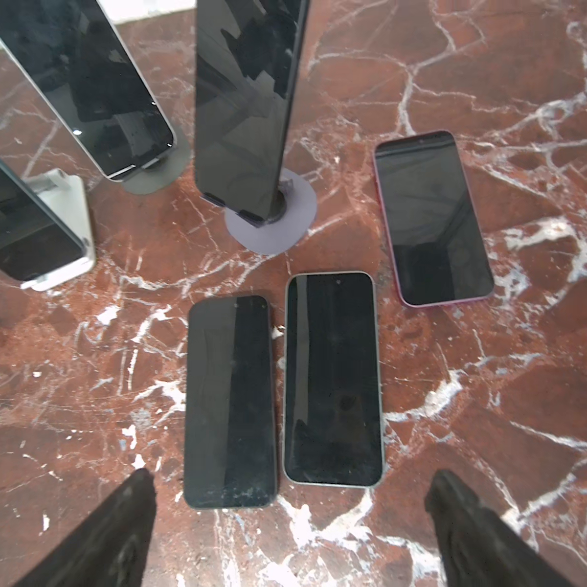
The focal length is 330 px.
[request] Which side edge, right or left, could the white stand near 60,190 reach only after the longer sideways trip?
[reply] Right
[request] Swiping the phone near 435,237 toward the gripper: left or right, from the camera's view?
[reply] Left
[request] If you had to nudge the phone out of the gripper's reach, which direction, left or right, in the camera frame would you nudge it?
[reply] Right
